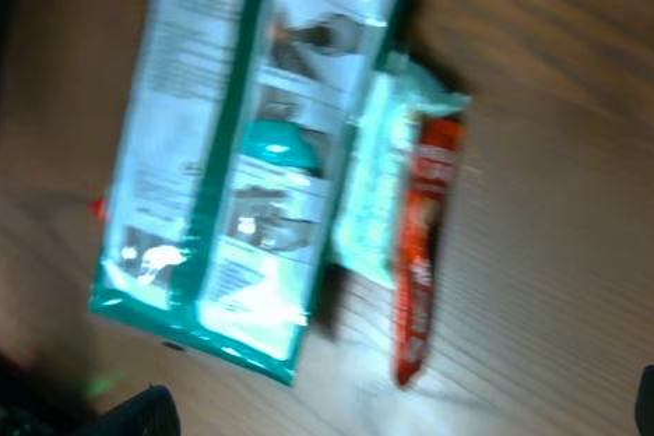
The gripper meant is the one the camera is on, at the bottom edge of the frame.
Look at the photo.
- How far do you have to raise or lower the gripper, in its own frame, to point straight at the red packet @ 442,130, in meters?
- Up 0.028 meters.
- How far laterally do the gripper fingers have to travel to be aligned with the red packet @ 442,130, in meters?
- Right 0.024 meters.
